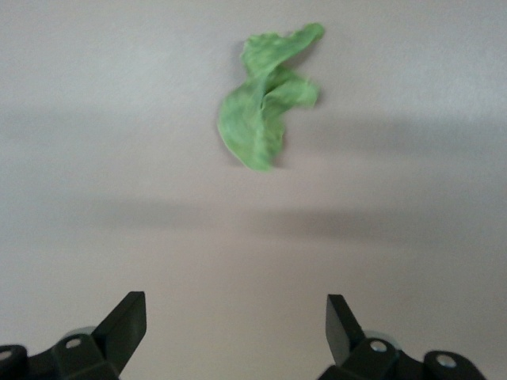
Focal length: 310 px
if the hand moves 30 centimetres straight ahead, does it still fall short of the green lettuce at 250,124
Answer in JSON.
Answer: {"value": false}
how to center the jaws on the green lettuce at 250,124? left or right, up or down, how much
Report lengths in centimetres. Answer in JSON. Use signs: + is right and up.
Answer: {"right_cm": 0.5, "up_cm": 11.6}
